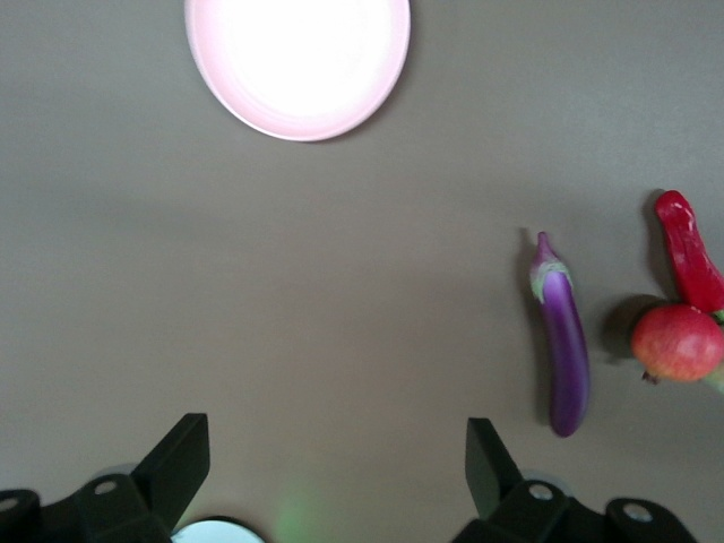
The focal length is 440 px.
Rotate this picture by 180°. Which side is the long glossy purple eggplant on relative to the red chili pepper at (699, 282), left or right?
right
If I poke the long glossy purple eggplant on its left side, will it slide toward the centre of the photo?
no
